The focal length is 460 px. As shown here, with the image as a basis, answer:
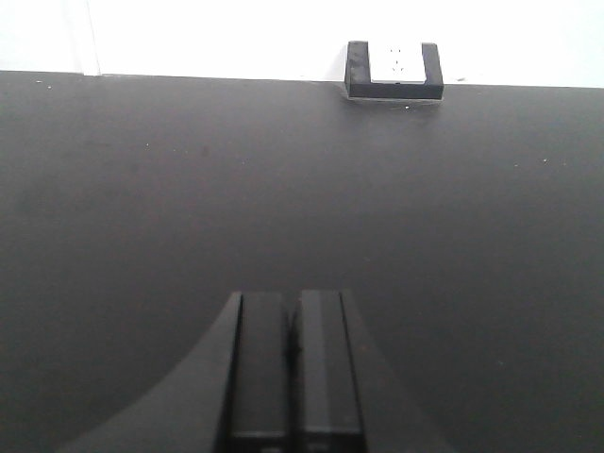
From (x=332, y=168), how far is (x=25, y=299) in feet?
1.056

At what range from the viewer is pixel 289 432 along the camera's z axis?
7.6 centimetres

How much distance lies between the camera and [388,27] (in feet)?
2.500

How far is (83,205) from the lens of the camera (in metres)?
0.435

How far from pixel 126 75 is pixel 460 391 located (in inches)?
28.45

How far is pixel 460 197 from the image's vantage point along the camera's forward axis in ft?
1.544

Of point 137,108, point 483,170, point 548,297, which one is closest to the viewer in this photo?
point 548,297

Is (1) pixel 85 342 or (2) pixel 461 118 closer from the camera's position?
(1) pixel 85 342

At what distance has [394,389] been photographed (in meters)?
0.083

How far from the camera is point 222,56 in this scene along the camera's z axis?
78.1 cm

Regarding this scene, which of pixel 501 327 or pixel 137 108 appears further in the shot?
pixel 137 108

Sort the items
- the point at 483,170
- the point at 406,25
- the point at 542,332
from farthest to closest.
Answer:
the point at 406,25
the point at 483,170
the point at 542,332

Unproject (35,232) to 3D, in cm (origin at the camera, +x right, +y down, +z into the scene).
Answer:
(-21.6, 2.2, 39.5)

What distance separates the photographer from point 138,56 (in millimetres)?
778

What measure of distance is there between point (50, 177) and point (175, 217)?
6.16 inches

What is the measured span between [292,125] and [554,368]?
0.436 meters

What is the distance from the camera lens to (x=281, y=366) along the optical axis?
91 mm

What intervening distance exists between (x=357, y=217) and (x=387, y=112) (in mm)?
306

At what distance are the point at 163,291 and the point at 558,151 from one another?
0.503 meters

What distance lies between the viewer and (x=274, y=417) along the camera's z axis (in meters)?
0.079

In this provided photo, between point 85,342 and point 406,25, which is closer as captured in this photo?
point 85,342

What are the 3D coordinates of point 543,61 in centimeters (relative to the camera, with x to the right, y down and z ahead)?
(43.0, -24.7, 79.6)

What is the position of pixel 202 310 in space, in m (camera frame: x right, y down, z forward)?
(-0.061, 0.072, 0.322)
